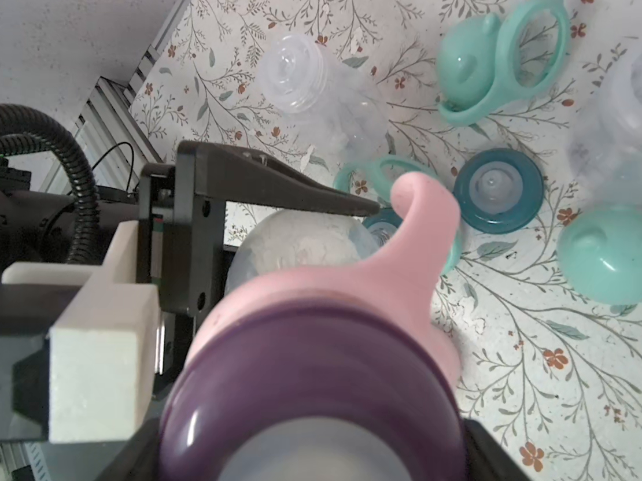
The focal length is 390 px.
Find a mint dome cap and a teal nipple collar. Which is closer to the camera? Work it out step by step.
Mint dome cap: at (618, 258), depth ≈ 24.9 cm
Teal nipple collar: at (497, 191), depth ≈ 30.8 cm
Comparison: 24.9 < 30.8
Closer to the camera: mint dome cap
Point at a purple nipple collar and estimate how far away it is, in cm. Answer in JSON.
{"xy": [303, 382], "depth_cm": 7.3}
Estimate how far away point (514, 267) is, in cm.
32.3
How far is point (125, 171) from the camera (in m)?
0.582
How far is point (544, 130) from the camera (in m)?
0.322
